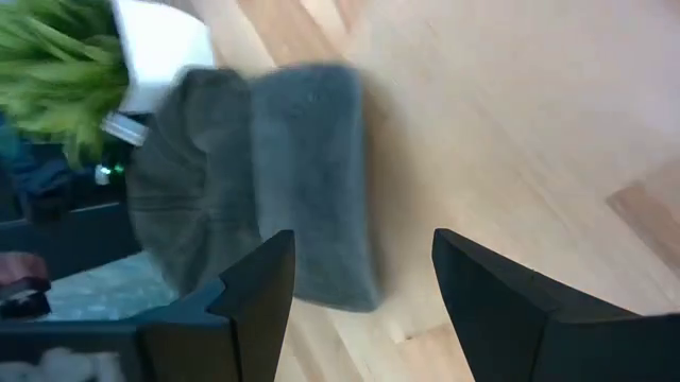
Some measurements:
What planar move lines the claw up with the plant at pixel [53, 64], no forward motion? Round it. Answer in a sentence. 19 cm to the left and 6 cm up should do it.
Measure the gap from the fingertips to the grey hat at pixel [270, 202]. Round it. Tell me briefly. 10 cm from the fingertips.
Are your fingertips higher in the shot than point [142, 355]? Yes.
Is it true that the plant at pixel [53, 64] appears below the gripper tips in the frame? No.
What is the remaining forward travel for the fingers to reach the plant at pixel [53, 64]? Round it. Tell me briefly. Around 14 cm forward.
